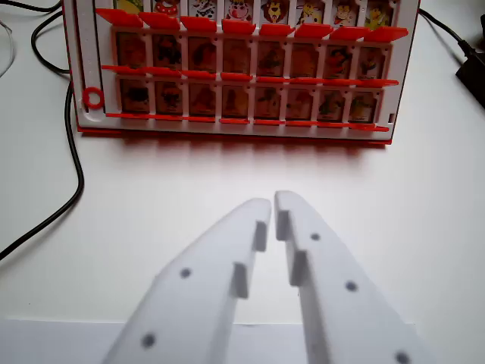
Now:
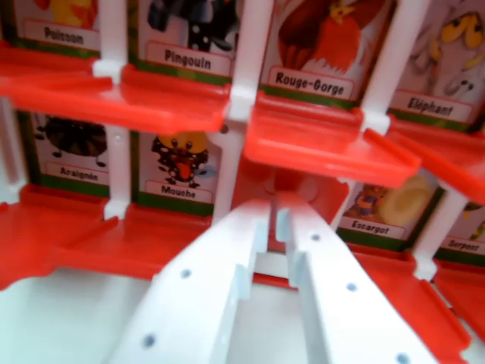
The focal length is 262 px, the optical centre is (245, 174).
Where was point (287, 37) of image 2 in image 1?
[194, 57]
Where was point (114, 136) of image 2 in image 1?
[150, 90]
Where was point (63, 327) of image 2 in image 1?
[136, 160]
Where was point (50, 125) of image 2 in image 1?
[129, 91]
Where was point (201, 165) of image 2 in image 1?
[177, 98]
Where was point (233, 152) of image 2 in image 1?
[185, 90]
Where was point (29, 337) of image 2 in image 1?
[124, 164]
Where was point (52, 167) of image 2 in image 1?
[129, 106]
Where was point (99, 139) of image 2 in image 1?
[144, 94]
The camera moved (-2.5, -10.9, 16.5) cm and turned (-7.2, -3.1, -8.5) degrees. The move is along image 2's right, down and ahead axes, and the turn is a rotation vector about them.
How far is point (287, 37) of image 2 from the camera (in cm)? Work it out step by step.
Same point in image 1: (194, 57)
Lens distortion: small
Corrected for the turn = (194, 57) rotated by (7.2, 3.1, 8.5) degrees = (227, 10)
Parallax in x = 227 - 287 = -60 px
Pixels from centre = 227 - 245 = -18 px
Depth = (focal length * move right - pixels from centre * move ahead) / parallax = (262 * (-2.5) - (-18) * 16.5) / (-60) = (-655 - (-297)) / (-60) = -358 / (-60) = 6.0 cm
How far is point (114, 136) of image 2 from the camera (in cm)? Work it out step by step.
Same point in image 1: (150, 90)
Lens distortion: small
Corrected for the turn = (150, 90) rotated by (7.2, 3.1, 8.5) degrees = (177, 41)
Parallax in y = 41 - 136 = -95 px
Pixels from centre = 41 - 174 = -133 px
Depth = (focal length * move down - pixels from centre * move ahead) / parallax = (262 * (-10.9) - (-133) * 16.5) / (-95) = (-2855.8 - (-2194.5)) / (-95) = -661.3 / (-95) = 7.0 cm
